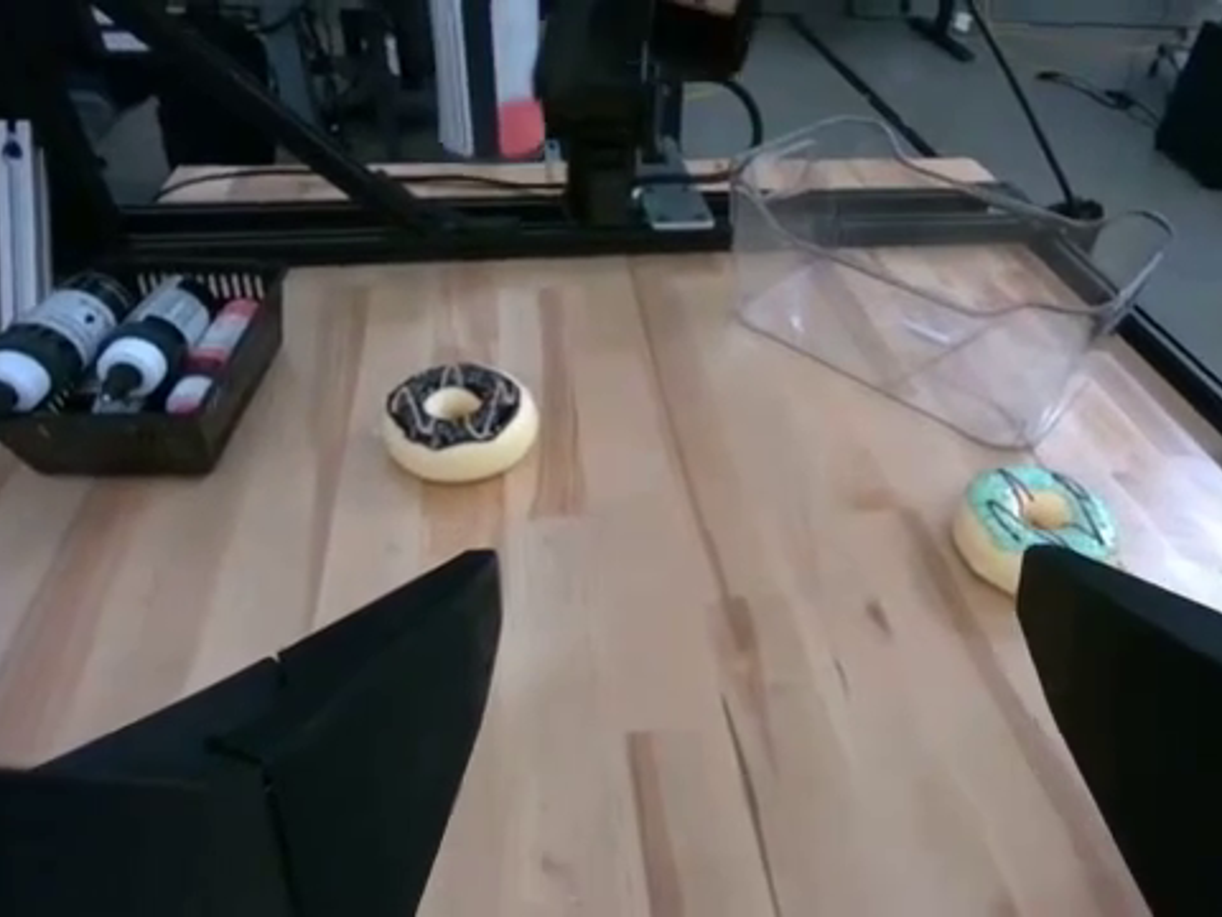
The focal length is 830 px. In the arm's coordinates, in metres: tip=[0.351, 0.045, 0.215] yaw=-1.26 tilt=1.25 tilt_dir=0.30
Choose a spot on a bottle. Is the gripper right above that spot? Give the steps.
Bottle: at (42, 352)
Where the gripper would land: below the image
Error right in the image ~ -0.331 m
Error up in the image ~ 0.268 m
Image right, in the arm's axes = (cos(yaw), sin(yaw)) = (cos(-1.26), sin(-1.26)) = (0.306, -0.952)
Image up, in the arm's axes = (-sin(yaw), cos(yaw)) = (0.952, 0.306)
Move = error right * image right + error up * image up = -0.331 * (0.306, -0.952) + 0.268 * (0.952, 0.306) = (0.154, 0.397) m
New position = tip + move = (0.351, 0.045) + (0.154, 0.397) = (0.505, 0.442) m
Distance to move = sqrt(0.154**2 + 0.397**2) = 0.426 m
Lined up (within 0.02 m)? 0.426 >= 0.02, so no
